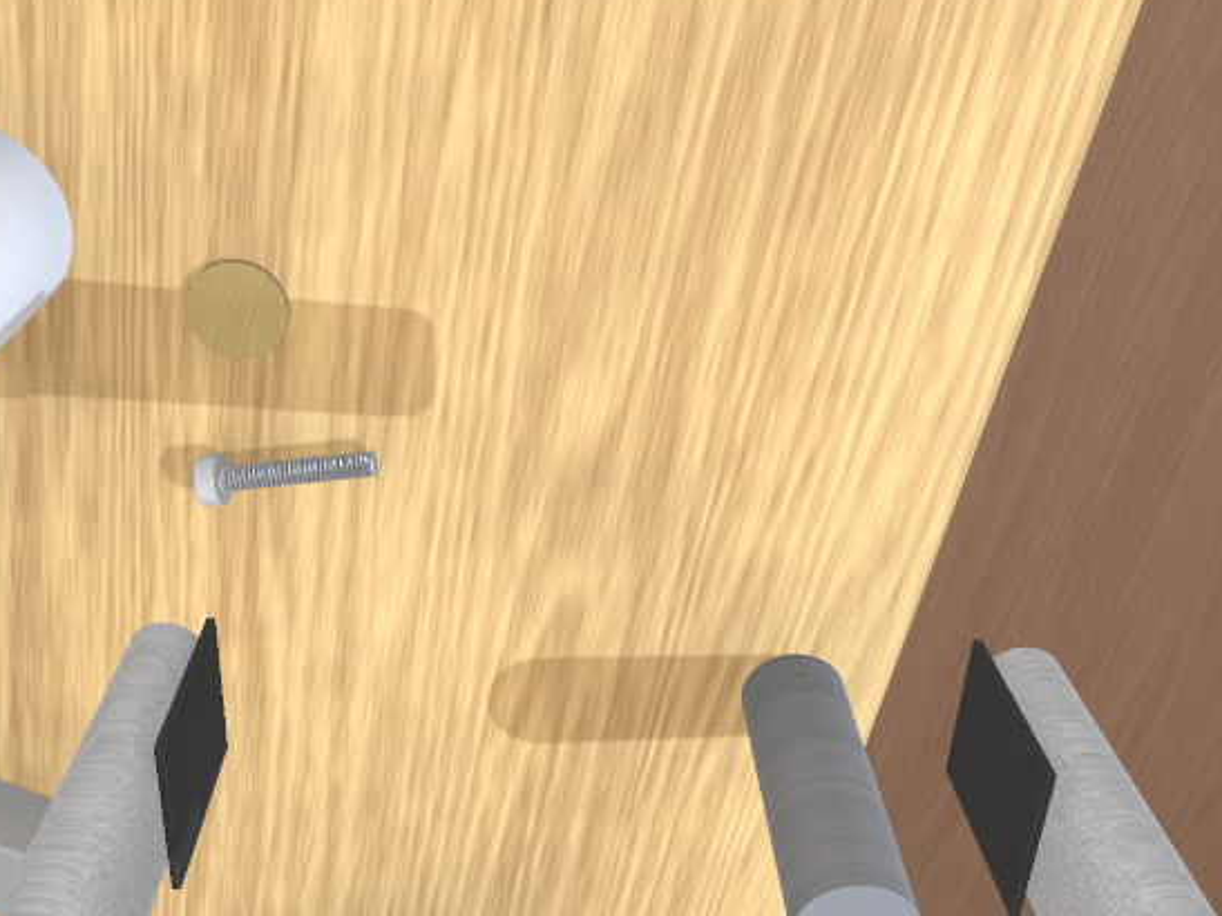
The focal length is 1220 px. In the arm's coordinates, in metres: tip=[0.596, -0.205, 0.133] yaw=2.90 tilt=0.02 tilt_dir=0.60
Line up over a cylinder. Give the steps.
Cylinder: at (820, 794)
Spot straight below the gripper: (575, 380)
Offset right in the picture: about 0.052 m
Offset up in the picture: about -0.071 m
Picture right, in the arm's axes = (cos(yaw), sin(yaw)) = (cos(2.90), sin(2.90)) = (-0.971, 0.239)
Picture up, in the arm's axes = (-sin(yaw), cos(yaw)) = (-0.239, -0.971)
Move = offset right * picture right + offset up * picture up = 0.052 * (-0.971, 0.239) + (-0.071) * (-0.239, -0.971) = (-0.034, 0.081) m
Goal = tip + move = (0.596, -0.205) + (-0.034, 0.081) = (0.562, -0.124) m
Length of the move = sqrt((-0.034)^2 + 0.081^2) = 0.088 m
Already lined up (within 0.02 m)? 0.088 >= 0.02, so no
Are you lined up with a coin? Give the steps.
Coin: at (237, 309)
Spot straight below the gripper: (575, 380)
Offset right in the picture: about -0.071 m
Offset up in the picture: about 0.014 m
Picture right, in the arm's axes = (cos(yaw), sin(yaw)) = (cos(2.90), sin(2.90)) = (-0.971, 0.239)
Picture up, in the arm's axes = (-sin(yaw), cos(yaw)) = (-0.239, -0.971)
Move = offset right * picture right + offset up * picture up = -0.071 * (-0.971, 0.239) + 0.014 * (-0.239, -0.971) = (0.066, -0.031) m
Goal = tip + move = (0.596, -0.205) + (0.066, -0.031) = (0.662, -0.236) m
Length of the move = sqrt(0.066^2 + (-0.031)^2) = 0.073 m
Lined up (within 0.02 m)? 0.073 >= 0.02, so no
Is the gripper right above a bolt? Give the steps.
Bolt: at (271, 474)
Spot straight below the gripper: (575, 380)
Offset right in the picture: about -0.065 m
Offset up in the picture: about -0.022 m
Picture right, in the arm's axes = (cos(yaw), sin(yaw)) = (cos(2.90), sin(2.90)) = (-0.971, 0.239)
Picture up, in the arm's axes = (-sin(yaw), cos(yaw)) = (-0.239, -0.971)
Move = offset right * picture right + offset up * picture up = -0.065 * (-0.971, 0.239) + (-0.022) * (-0.239, -0.971) = (0.068, 0.006) m
Goal = tip + move = (0.596, -0.205) + (0.068, 0.006) = (0.664, -0.199) m
Length of the move = sqrt(0.068^2 + 0.006^2) = 0.068 m
Lined up (within 0.02 m)? 0.068 >= 0.02, so no
